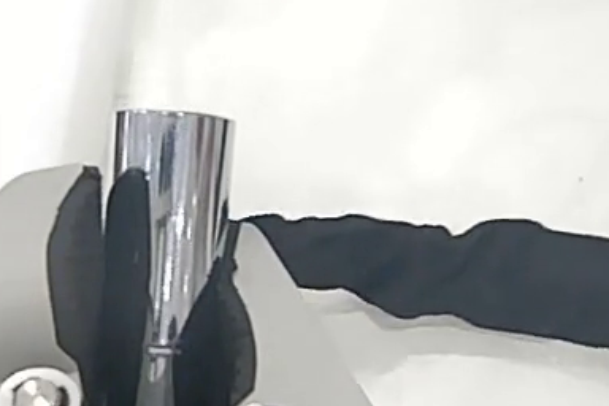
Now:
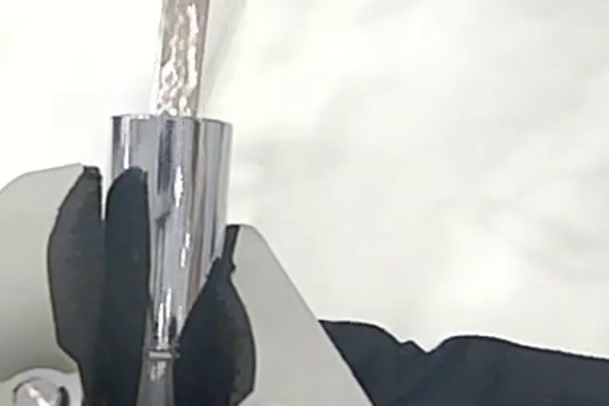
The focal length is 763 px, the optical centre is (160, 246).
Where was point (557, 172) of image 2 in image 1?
[507, 55]
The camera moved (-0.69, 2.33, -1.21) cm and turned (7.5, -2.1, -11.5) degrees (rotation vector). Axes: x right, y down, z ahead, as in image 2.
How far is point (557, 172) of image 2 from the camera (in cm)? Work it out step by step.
Same point in image 1: (507, 55)
Lens distortion: too large to triangulate
Estimated depth ≈ 30.1 cm
